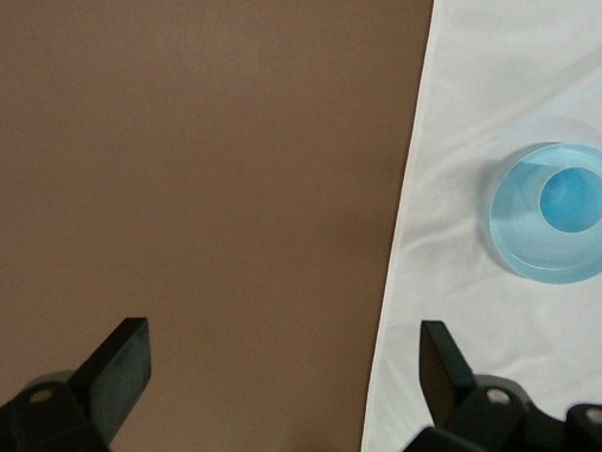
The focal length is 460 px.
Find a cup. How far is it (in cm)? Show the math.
Location: (572, 201)
Endpoints: (563, 144), (563, 282)
Span in pixels = 282 - 144 = 138 px
True span ≈ 18.5 cm
Distance = focal length × true span / span in pixels = 460 × 18.5 / 138 = 61.7 cm
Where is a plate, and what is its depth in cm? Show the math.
Location: (522, 240)
Endpoints: (563, 144), (563, 284)
Span in pixels = 284 - 144 = 140 px
True span ≈ 18.7 cm
Distance = focal length × true span / span in pixels = 460 × 18.7 / 140 = 61.4 cm
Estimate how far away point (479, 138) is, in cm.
58.9
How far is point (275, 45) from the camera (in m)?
0.586
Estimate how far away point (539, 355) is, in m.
0.634
